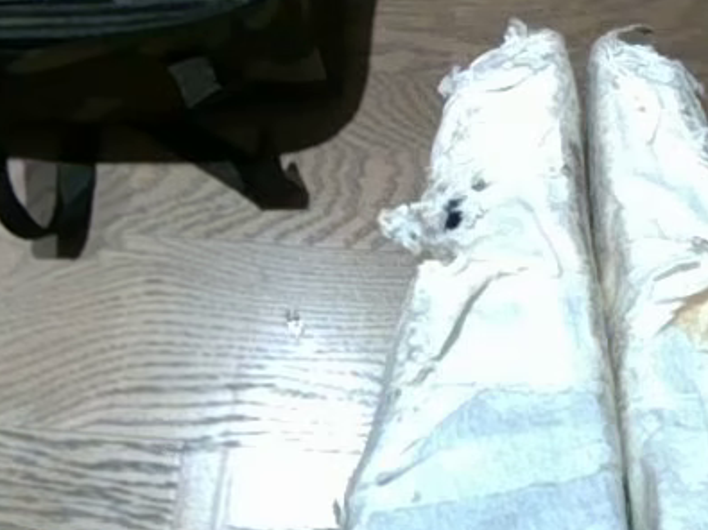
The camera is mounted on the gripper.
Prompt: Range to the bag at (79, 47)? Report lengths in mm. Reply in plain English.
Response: From the viewpoint of this photo, the bag at (79, 47) is 675 mm away.

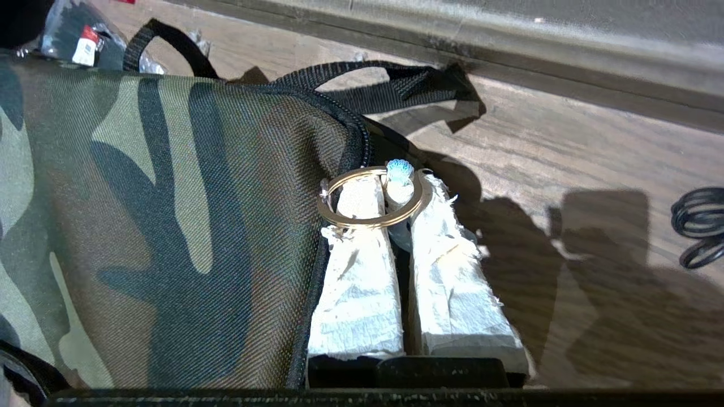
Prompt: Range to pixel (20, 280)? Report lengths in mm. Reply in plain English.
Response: From the viewpoint of this photo, pixel (20, 280) is 261 mm away.

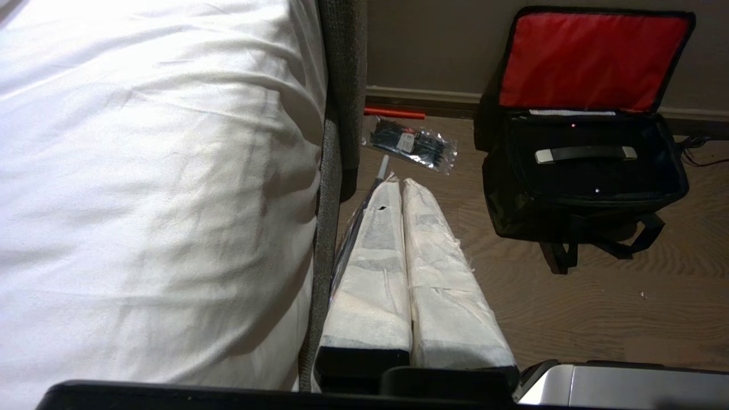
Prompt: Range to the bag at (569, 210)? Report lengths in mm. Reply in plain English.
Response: From the viewpoint of this photo, the bag at (569, 210) is 676 mm away.

